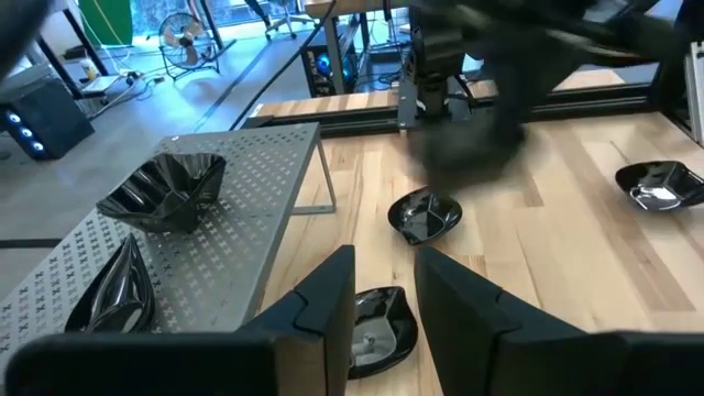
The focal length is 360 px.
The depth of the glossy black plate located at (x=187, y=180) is 0.361 m.
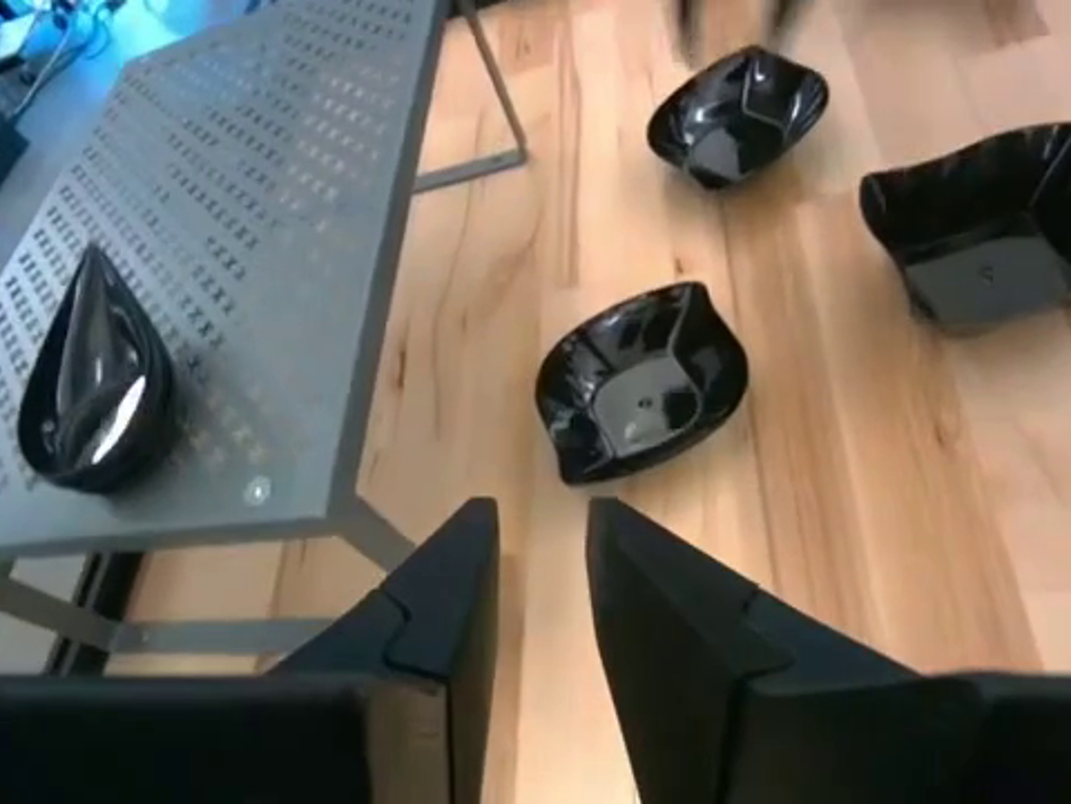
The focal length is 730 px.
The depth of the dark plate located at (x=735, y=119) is 0.380 m.
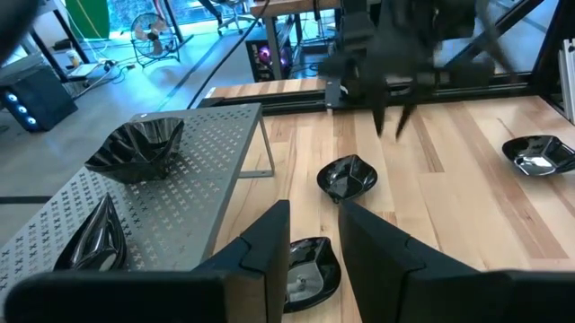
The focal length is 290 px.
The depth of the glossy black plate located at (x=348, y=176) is 0.450 m.
